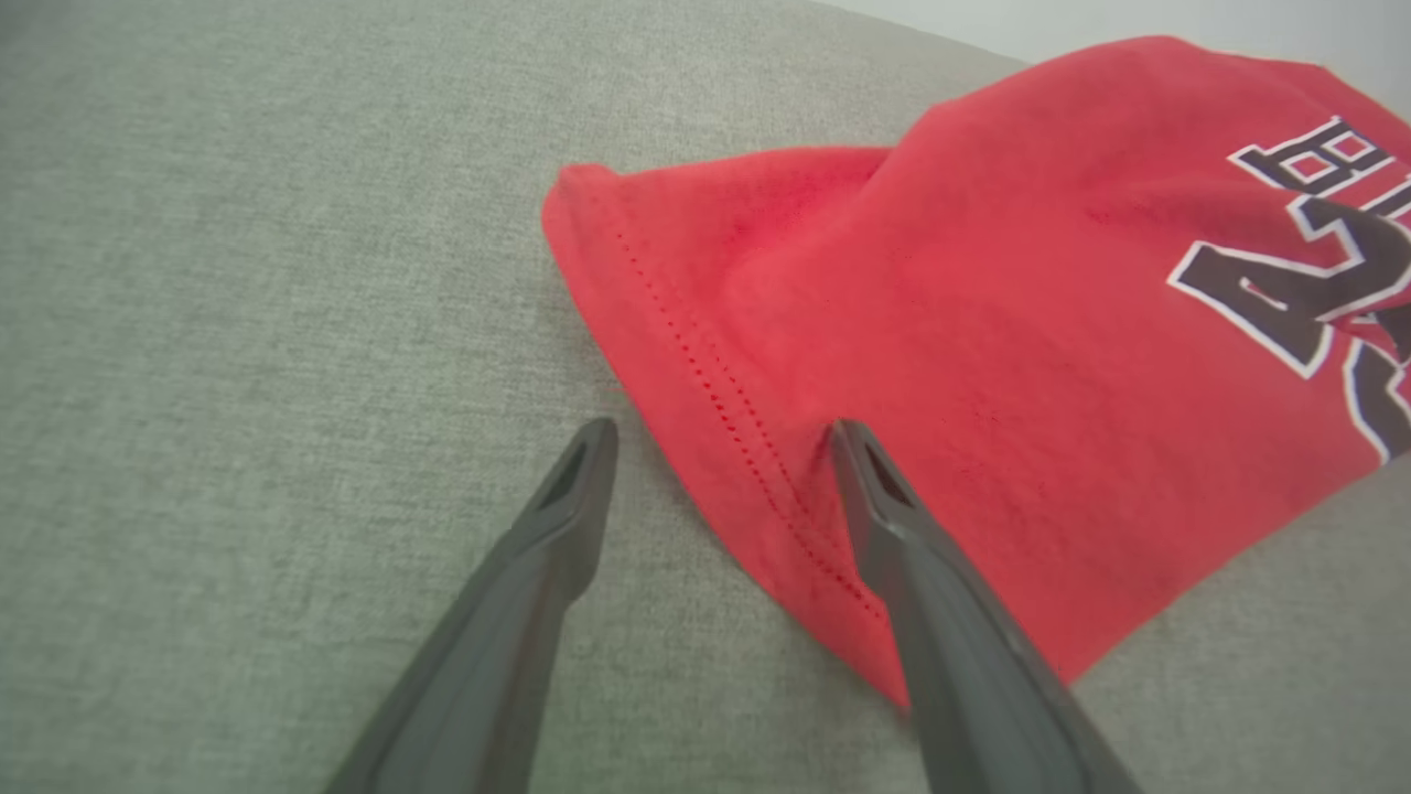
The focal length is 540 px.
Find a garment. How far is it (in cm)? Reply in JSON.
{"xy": [1080, 288], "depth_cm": 13.7}
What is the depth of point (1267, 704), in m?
0.114
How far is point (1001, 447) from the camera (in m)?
0.117
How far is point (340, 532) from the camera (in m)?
0.092
